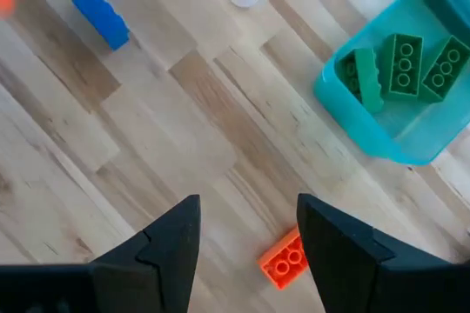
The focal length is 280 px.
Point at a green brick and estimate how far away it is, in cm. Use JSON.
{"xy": [356, 66], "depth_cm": 27.6}
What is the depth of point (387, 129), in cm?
31.2
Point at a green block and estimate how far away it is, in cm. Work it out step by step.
Pixel: (447, 60)
Edges: (421, 99), (460, 41)
Size in the image = √((460 - 421)² + (99 - 41)²) = 70 px
Physical size ≈ 7.3 cm
Depth = focal length · physical size / size in the image = 280 · 7.3 / 70 = 29.2 cm
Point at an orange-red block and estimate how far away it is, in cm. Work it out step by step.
Pixel: (283, 263)
Edges: (275, 244), (300, 273)
Size in the image = √((300 - 275)² + (273 - 244)²) = 38 px
Physical size ≈ 3.6 cm
Depth = focal length · physical size / size in the image = 280 · 3.6 / 38 = 26.5 cm
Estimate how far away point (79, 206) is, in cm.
27.9
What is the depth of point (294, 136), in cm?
30.3
